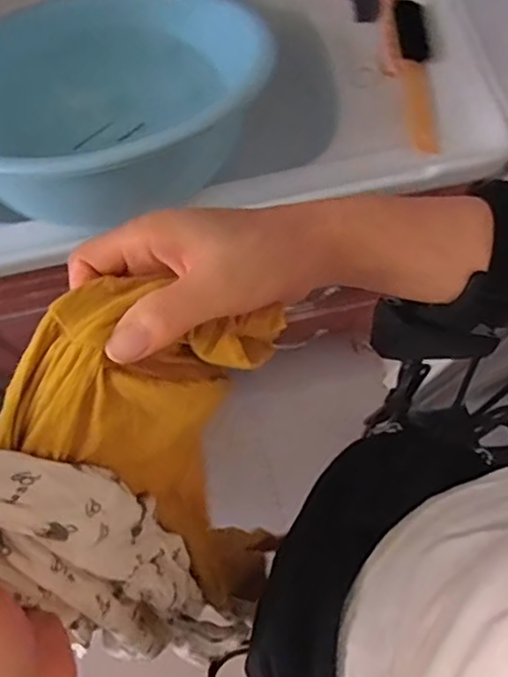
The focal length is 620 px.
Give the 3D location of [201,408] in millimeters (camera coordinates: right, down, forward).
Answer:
(-25, 32, 289)

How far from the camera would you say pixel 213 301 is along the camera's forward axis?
26.3cm

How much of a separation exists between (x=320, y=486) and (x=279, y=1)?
25.87 inches

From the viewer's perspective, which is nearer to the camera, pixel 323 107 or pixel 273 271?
pixel 273 271

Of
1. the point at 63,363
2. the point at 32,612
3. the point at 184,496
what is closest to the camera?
the point at 63,363

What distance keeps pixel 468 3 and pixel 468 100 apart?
124mm

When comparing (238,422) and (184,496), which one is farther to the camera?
(238,422)

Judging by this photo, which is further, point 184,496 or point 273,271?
point 184,496

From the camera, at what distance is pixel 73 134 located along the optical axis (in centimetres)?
76.0

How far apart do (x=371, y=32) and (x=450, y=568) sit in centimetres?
63.9

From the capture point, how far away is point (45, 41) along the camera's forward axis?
0.720 meters

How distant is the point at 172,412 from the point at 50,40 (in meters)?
0.628

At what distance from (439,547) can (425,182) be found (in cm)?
41.6

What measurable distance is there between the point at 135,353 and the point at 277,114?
0.701 meters

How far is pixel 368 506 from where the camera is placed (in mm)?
451

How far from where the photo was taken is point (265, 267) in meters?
0.273

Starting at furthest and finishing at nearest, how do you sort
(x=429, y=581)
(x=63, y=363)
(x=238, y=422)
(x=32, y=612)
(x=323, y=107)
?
(x=238, y=422) > (x=323, y=107) > (x=429, y=581) > (x=32, y=612) > (x=63, y=363)

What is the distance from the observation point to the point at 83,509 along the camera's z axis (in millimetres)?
300

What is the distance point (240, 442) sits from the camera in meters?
1.403

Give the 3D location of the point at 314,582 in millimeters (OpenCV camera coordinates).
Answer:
(39, 161, 424)

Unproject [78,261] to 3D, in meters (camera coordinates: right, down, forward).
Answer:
(-0.082, -0.036, 0.280)

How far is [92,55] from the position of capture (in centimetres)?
74.5

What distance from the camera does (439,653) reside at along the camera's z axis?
1.088 feet
